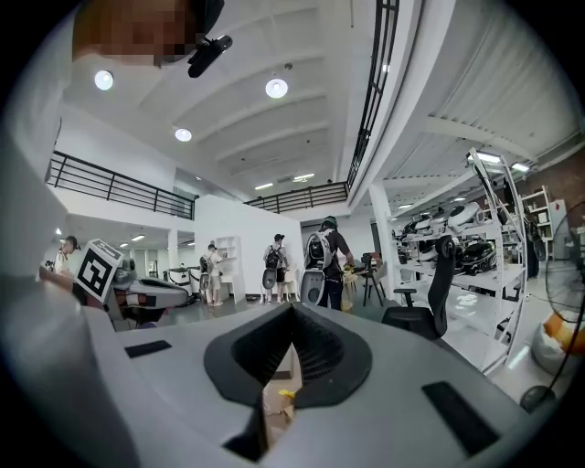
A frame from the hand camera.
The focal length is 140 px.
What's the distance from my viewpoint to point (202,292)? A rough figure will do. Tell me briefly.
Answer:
Roughly 3.5m from the viewpoint.
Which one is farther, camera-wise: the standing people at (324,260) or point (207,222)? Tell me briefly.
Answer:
point (207,222)
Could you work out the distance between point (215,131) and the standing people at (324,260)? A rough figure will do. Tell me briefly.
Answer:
Looks like 6.3m.
